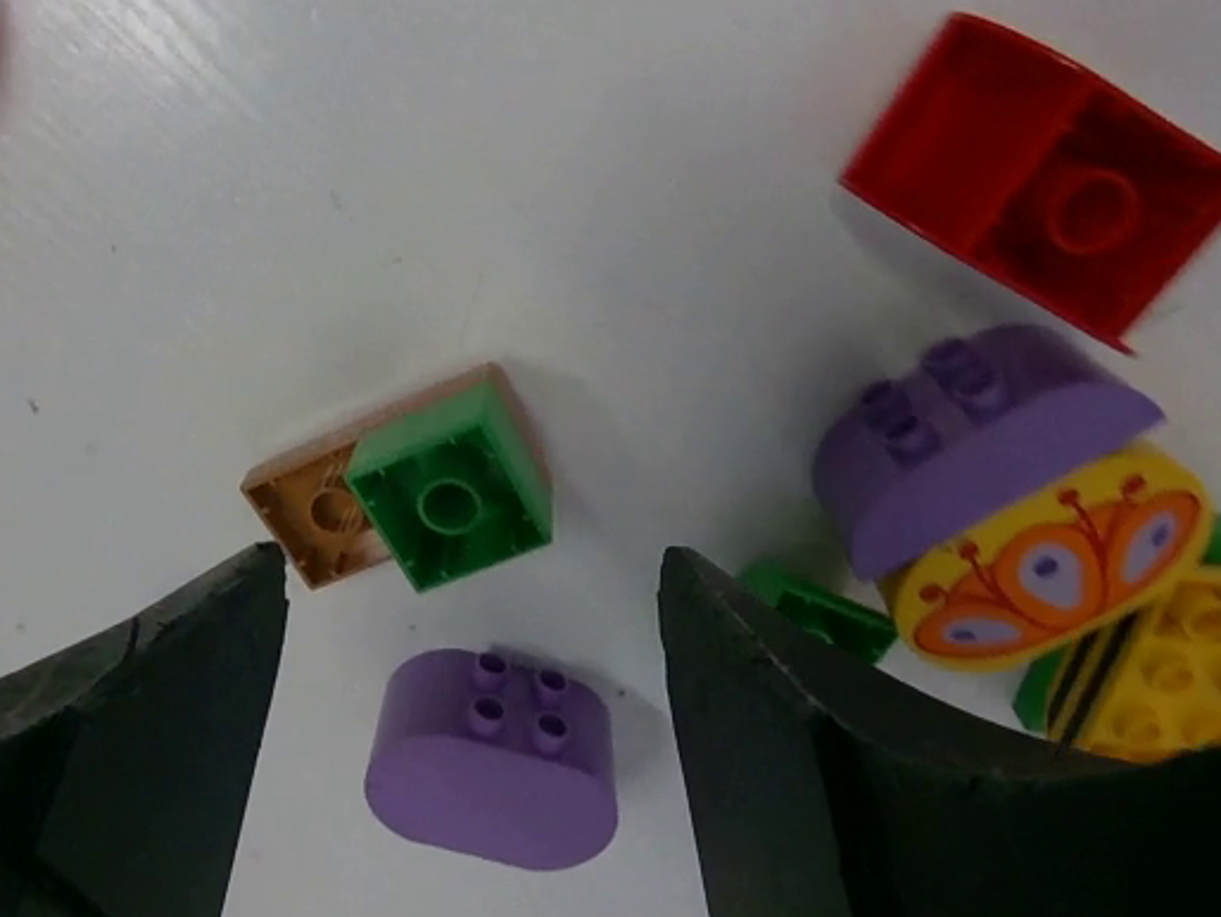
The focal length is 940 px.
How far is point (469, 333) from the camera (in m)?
0.204
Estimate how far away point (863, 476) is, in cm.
19.1
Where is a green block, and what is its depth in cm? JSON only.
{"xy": [454, 497], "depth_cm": 19.4}
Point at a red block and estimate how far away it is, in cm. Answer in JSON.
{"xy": [1041, 174], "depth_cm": 14.7}
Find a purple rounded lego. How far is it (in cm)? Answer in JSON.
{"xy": [495, 756], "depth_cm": 21.9}
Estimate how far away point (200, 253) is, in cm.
19.9
